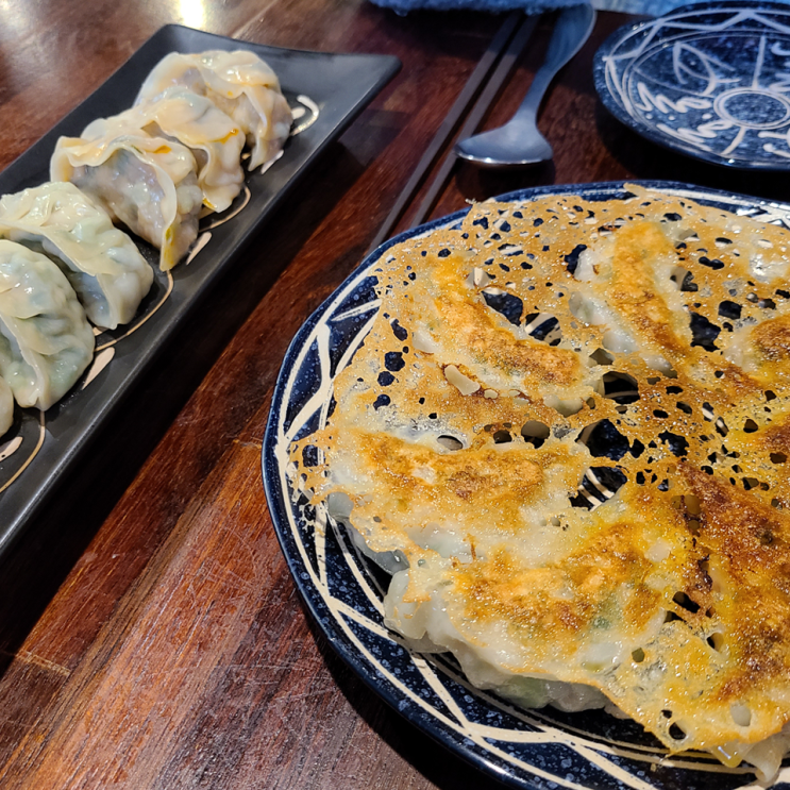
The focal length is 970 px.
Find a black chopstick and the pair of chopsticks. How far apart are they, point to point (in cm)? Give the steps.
Black chopstick: pixel (455, 119), depth: about 48.1 cm
Pair of chopsticks: pixel (459, 108), depth: about 48.6 cm
Gap in the image plane: about 0.7 cm
Depth gap = 48.6 - 48.1 = 0.5 cm
Distance = sqrt(gap in the image plane^2 + depth gap^2) = sqrt(0.7^2 + 0.5^2) = 0.9 cm
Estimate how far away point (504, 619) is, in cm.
28.6
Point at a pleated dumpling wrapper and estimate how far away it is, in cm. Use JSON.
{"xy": [190, 133], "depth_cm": 44.5}
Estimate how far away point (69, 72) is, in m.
0.536
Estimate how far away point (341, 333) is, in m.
0.353
